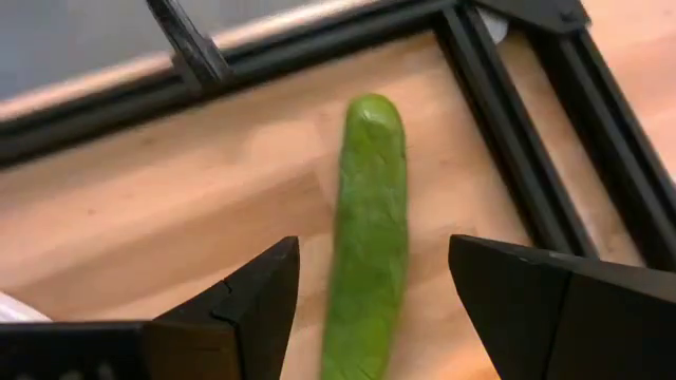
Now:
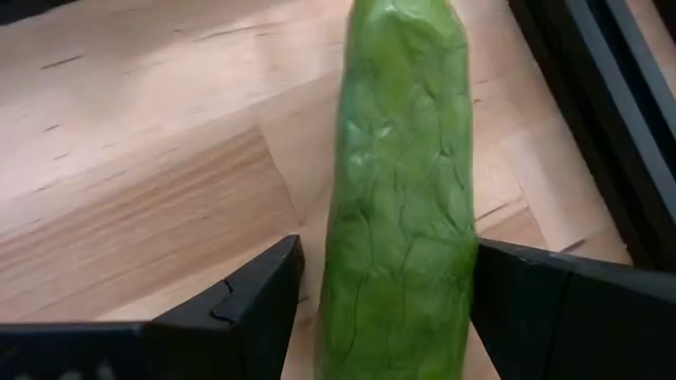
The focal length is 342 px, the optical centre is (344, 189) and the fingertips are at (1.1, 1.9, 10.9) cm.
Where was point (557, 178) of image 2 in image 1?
[493, 209]
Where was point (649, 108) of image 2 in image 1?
[540, 173]
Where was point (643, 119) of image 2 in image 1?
[536, 180]
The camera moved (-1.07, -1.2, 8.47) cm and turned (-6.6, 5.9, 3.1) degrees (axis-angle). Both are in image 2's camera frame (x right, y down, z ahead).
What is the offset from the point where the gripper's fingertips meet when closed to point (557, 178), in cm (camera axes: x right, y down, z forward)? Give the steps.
Same point in image 1: (493, 209)
Lens distortion: small
With the camera's turn undone = (493, 209) rotated by (6.6, -5.9, -3.1) degrees = (453, 163)
Shift in x = 453 - 557 = -104 px
Pixels from centre = 453 - 344 = 109 px
Depth = (focal length * move right - pixels from centre * move ahead) / shift = (342 * (-1.07) - 109 * 8.47) / (-104) = (-365.94 - 923.23) / (-104) = -1289.17 / (-104) = 12.4 cm
Right of the camera = (x - centre x) * depth / focal length = (557 - 344) * 12.4 / 342 = 7.7 cm
Down from the camera = (y - centre y) * depth / focal length = (178 - 189) * 12.4 / 342 = -0.4 cm
From the fingertips = (right, down, depth) - fingertips = (7.7, -0.4, 12.4) - (1.1, 1.9, 10.9) = (6.6, -2.3, 1.5) cm
Between the fingers? no
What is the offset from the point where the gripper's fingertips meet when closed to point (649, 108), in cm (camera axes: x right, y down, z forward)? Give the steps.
Same point in image 1: (540, 173)
Lens distortion: small
With the camera's turn undone = (540, 173) rotated by (6.6, -5.9, -3.1) degrees = (496, 126)
Shift in x = 496 - 649 = -153 px
Pixels from centre = 496 - 344 = 152 px
Depth = (focal length * move right - pixels from centre * move ahead) / shift = (342 * (-1.07) - 152 * 8.47) / (-153) = (-365.94 - 1287.44) / (-153) = -1653.38 / (-153) = 10.8 cm
Right of the camera: about 9.8 cm
Down from the camera: about -2.6 cm
From the fingertips = (right, down, depth) - fingertips = (9.8, -2.6, 10.8) - (1.1, 1.9, 10.9) = (8.7, -4.5, -0.1) cm
Between the fingers? no
